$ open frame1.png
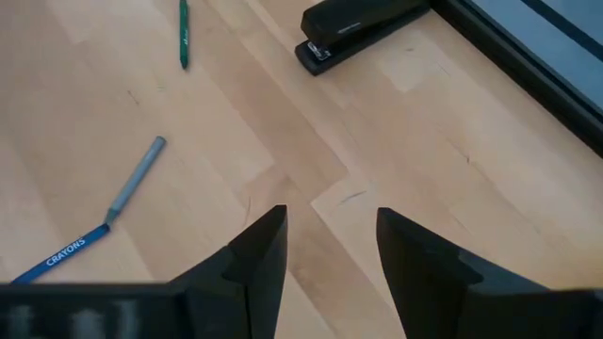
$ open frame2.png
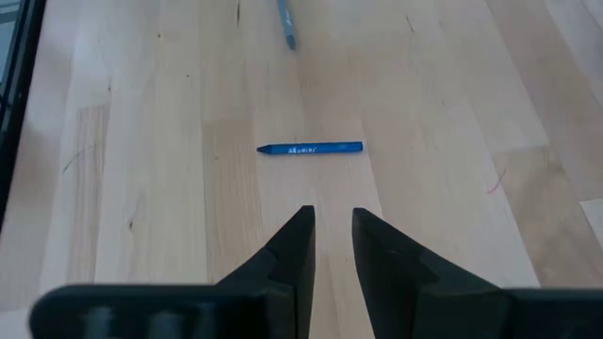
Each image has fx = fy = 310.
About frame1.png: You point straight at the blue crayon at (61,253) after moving 207 mm left and 99 mm down.
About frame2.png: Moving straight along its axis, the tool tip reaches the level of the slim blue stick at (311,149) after 146 mm.
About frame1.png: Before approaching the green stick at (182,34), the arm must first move 135 mm left and 75 mm up.
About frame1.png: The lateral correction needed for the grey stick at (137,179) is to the left.
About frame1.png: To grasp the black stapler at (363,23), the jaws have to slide right.
